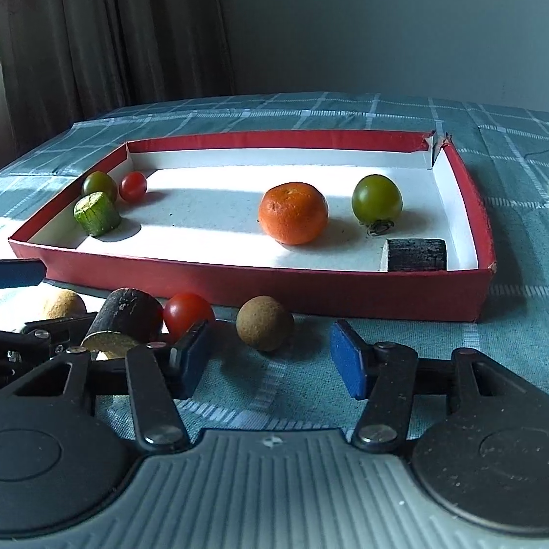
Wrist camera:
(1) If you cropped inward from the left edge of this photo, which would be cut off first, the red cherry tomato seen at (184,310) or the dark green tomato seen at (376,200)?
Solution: the red cherry tomato
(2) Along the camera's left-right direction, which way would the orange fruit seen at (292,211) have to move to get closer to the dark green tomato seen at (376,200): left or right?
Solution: right
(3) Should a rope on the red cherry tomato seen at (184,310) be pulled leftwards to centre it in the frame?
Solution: no
